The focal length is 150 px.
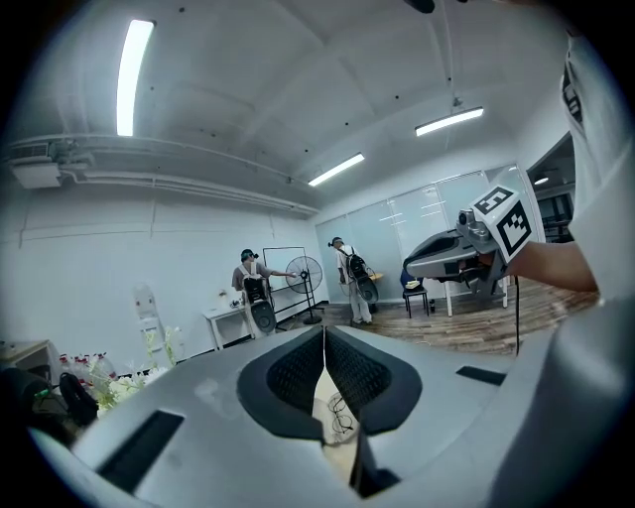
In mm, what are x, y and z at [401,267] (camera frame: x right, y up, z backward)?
(1813, -315, -3103)

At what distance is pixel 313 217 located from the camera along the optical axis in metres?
4.546

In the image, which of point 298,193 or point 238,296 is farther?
point 298,193

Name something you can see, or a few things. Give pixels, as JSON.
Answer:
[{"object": "glasses", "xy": [339, 408]}]

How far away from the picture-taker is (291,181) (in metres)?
2.807

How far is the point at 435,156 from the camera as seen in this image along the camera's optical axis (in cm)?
248.4

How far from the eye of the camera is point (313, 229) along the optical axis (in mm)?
4670

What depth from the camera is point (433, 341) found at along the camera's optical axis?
137.1 centimetres

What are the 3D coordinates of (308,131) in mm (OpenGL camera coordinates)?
(-241, 2436, -2499)

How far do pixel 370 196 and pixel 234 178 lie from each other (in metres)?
3.208

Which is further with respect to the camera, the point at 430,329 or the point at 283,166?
the point at 283,166

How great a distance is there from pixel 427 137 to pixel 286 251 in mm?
4277

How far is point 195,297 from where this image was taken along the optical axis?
2.007 meters

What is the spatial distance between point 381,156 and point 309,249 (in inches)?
124.92

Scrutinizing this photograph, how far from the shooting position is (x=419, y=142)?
261.6cm

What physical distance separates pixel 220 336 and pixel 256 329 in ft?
2.923

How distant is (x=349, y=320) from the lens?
274.1 cm

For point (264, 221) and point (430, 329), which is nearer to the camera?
point (430, 329)
